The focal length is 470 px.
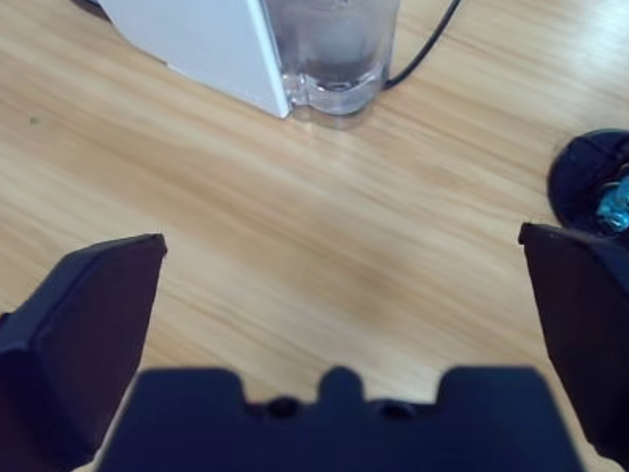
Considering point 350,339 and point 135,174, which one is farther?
point 135,174

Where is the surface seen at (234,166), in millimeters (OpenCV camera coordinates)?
(-69, -61, 420)

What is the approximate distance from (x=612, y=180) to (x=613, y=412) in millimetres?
334

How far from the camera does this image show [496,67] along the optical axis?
0.426 meters

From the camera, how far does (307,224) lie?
39.9 cm

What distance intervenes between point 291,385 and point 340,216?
0.468ft

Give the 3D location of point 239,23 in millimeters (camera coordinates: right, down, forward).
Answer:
(-50, -141, 325)

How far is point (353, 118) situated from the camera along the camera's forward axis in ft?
1.352

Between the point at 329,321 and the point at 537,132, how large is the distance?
244 mm

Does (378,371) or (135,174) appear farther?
(135,174)

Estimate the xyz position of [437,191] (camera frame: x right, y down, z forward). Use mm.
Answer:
(105, -38, 398)

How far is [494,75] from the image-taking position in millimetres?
423

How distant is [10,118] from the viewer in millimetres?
453

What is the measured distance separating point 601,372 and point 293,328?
1.001 feet

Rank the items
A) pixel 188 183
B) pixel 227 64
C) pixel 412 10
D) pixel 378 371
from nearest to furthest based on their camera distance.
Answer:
1. pixel 378 371
2. pixel 227 64
3. pixel 188 183
4. pixel 412 10

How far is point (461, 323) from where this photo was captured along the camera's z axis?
1.195 feet

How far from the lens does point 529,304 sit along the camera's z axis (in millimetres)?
364

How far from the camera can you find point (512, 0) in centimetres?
44.4

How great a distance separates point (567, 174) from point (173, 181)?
1.099 feet

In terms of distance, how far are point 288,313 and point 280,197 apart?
100 millimetres

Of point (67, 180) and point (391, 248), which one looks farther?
point (67, 180)

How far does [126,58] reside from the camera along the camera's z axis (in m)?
0.461

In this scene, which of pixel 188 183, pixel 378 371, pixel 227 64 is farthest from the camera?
pixel 188 183
